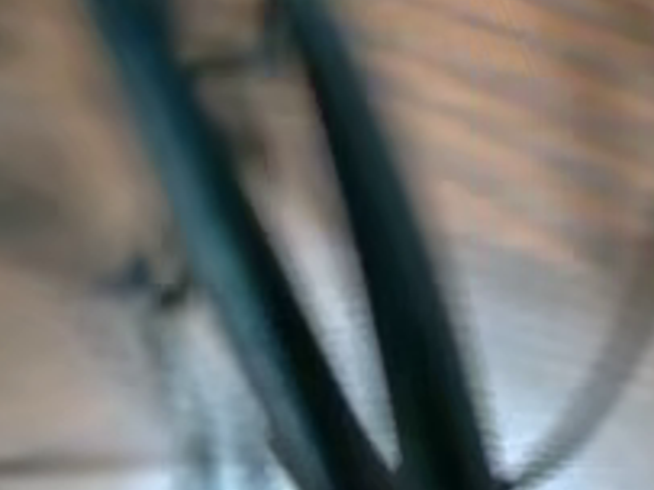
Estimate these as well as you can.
In camera coordinates, the point at column 285, row 166 has a depth of 33.4 cm.
In camera coordinates, the point at column 285, row 117 has a depth of 33.4 cm.
In camera coordinates, the point at column 298, row 175 has a depth of 33.4 cm.
In camera coordinates, the point at column 507, row 14 has a depth of 30.8 cm.
In camera coordinates, the point at column 465, row 14 has a depth of 31.2 cm.
In camera coordinates, the point at column 53, row 107 has a depth of 35.7 cm.
The camera is separated from the point at column 85, row 85 by 35.3 cm.
